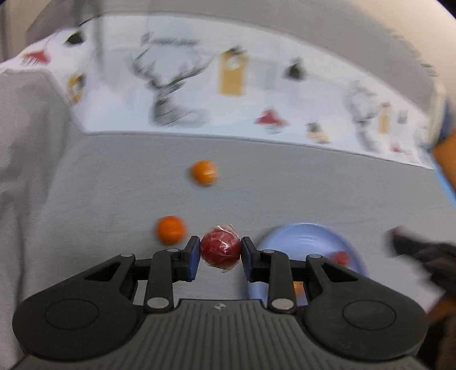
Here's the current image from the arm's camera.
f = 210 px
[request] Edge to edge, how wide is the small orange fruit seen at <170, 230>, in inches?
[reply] ~1.5 in.
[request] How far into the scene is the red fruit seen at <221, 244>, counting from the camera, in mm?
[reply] ~140 mm.
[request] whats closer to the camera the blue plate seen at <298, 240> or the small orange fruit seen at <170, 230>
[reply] The small orange fruit.
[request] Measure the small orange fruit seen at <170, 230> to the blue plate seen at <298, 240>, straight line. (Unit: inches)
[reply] ~7.2 in.
